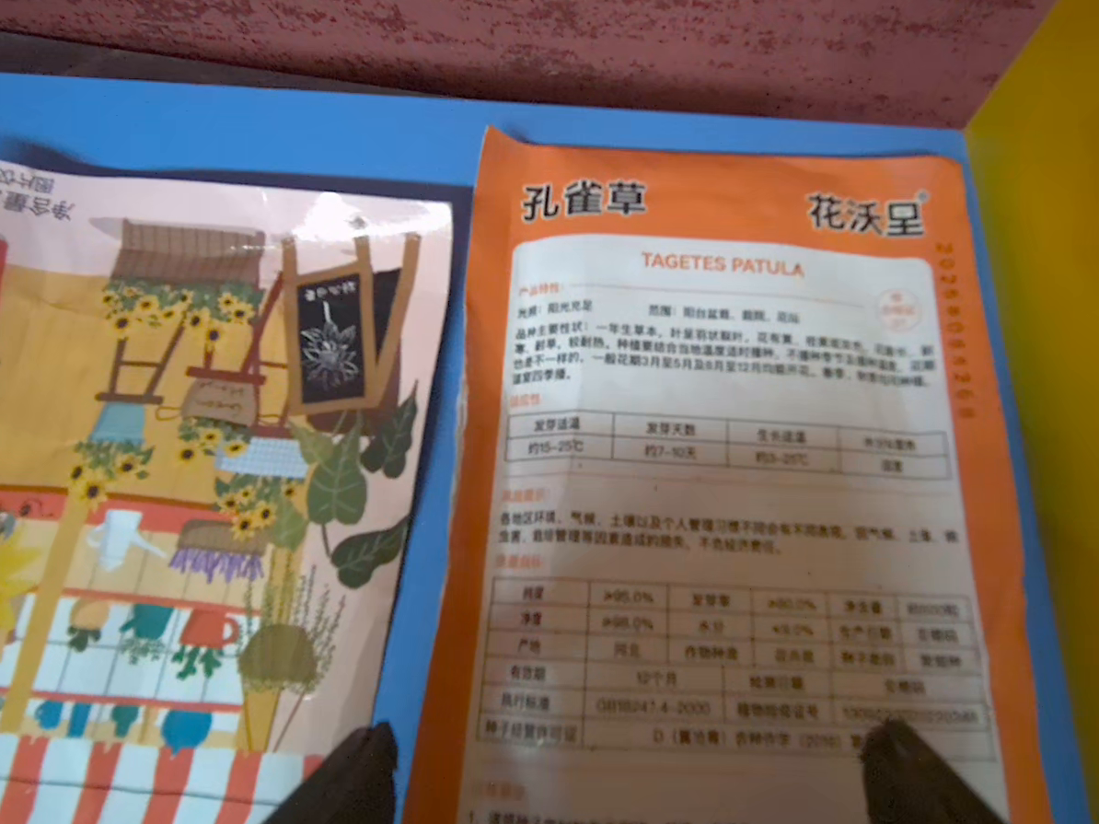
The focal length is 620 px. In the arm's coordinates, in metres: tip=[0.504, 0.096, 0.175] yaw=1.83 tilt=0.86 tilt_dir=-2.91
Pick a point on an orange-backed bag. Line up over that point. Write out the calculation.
Orange-backed bag: pixel (738, 562)
Where the gripper would land: (621, 756)
Offset right in the image ~ 0.022 m
Offset up in the image ~ 0.030 m
Image right, in the arm's axes = (cos(yaw), sin(yaw)) = (cos(1.83), sin(1.83)) = (-0.256, 0.967)
Image up, in the arm's axes = (-sin(yaw), cos(yaw)) = (-0.967, -0.256)
Move = offset right * image right + offset up * image up = 0.022 * (-0.256, 0.967) + 0.030 * (-0.967, -0.256) = (-0.035, 0.014) m
Goal = tip + move = (0.504, 0.096) + (-0.035, 0.014) = (0.469, 0.110) m
Length of the move = sqrt((-0.035)**2 + 0.014**2) = 0.038 m
Lined up before moving (within 0.02 m)? 0.038 >= 0.02, so no
